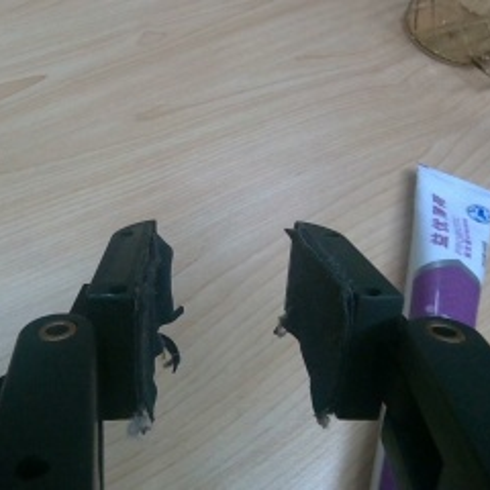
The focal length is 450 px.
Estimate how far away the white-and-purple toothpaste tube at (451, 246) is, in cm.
21.9
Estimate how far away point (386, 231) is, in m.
0.238
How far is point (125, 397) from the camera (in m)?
0.079
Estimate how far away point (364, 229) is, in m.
0.237
